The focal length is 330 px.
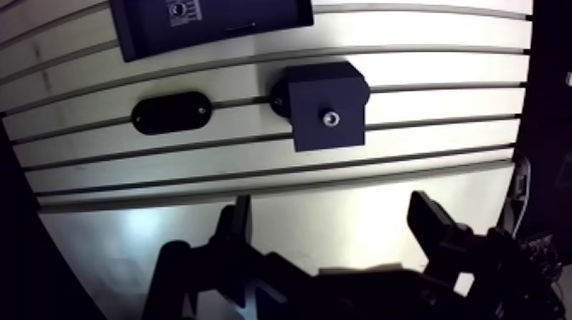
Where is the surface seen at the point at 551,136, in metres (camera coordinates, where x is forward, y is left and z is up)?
(1.426, -1.668, 0.161)

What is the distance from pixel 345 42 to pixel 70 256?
0.569 metres

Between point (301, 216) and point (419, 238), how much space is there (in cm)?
31.1

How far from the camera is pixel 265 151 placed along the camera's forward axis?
0.416 m

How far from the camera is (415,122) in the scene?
1.317 feet

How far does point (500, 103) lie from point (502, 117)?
2.8 centimetres

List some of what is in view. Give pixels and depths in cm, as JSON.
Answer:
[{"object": "dark blue block", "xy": [328, 106], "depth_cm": 31.2}, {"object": "slotted table", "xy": [425, 63], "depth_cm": 35.6}]

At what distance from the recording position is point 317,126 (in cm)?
32.3

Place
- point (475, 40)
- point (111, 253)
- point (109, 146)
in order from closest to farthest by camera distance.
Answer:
point (475, 40) < point (109, 146) < point (111, 253)

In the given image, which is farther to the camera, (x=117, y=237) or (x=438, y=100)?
(x=117, y=237)

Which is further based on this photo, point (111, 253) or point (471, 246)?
point (111, 253)

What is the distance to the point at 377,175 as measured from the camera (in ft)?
1.438

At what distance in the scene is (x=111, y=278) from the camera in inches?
20.65

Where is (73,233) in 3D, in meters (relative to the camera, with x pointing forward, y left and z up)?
(0.470, 0.340, -0.119)

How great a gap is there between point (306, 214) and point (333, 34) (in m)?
0.247

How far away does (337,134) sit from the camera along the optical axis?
32.8cm

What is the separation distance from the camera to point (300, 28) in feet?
1.110

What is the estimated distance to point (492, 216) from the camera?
1.530 feet
